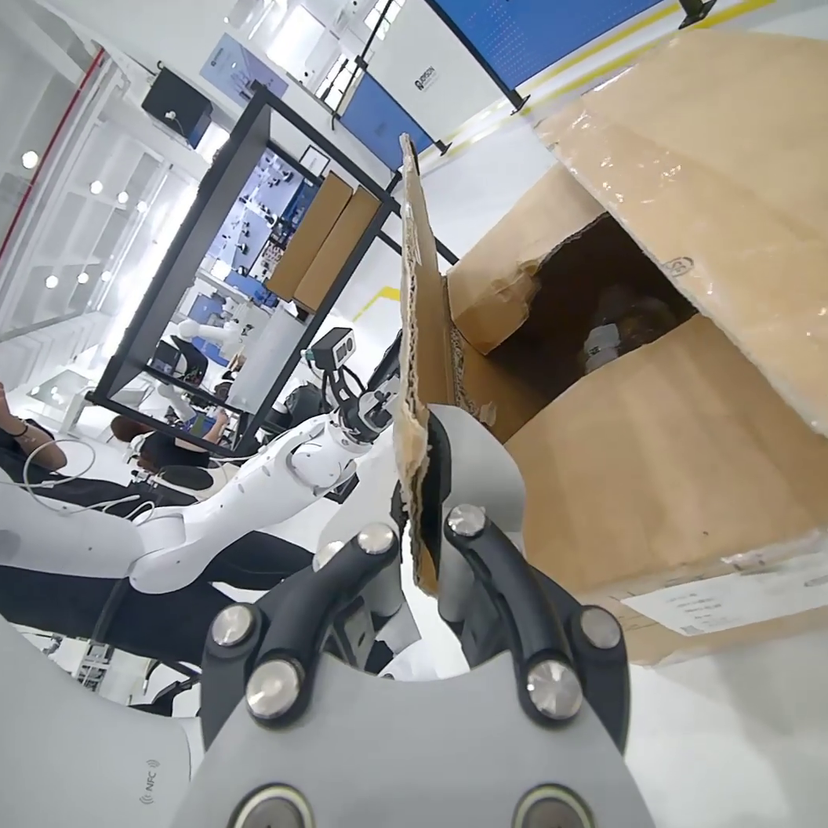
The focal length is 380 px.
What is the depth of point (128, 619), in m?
0.72
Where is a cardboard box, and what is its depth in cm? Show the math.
Location: (361, 208)
Endpoints: (302, 304), (370, 194)
Size in the image = √((370 - 302)² + (304 - 194)²) = 129 px
Actual size ≈ 29.4 cm
Distance from the camera = focal length × actual size / size in the image = 380 × 29.4 / 129 = 86.6 cm
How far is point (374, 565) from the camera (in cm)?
7.7
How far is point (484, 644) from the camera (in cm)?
7.8
